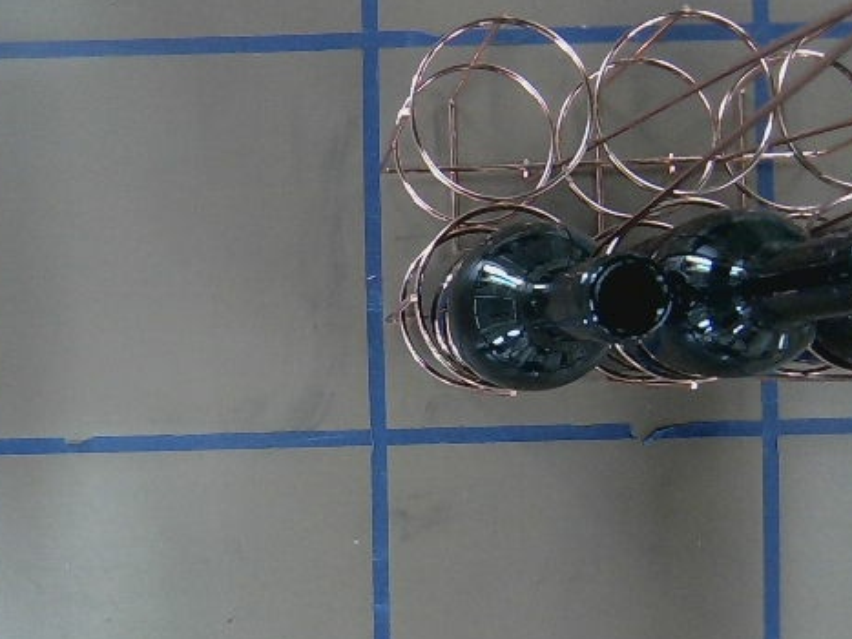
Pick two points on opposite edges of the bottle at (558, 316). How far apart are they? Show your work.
Physical size ≈ 6.9 cm
Opposite edges: (500, 228), (592, 367)
Apparent size = √((592 − 500)² + (367 − 228)²) = 167 px
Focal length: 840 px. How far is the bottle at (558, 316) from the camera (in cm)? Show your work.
Distance = focal length × physical size ÷ apparent size = 840 × 6.9 ÷ 167 = 34.7 cm
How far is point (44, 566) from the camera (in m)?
0.513
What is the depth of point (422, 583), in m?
0.514
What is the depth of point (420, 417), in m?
0.512
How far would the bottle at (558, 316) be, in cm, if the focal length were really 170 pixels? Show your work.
Distance = focal length × physical size ÷ apparent size = 170 × 6.9 ÷ 167 = 7.0 cm
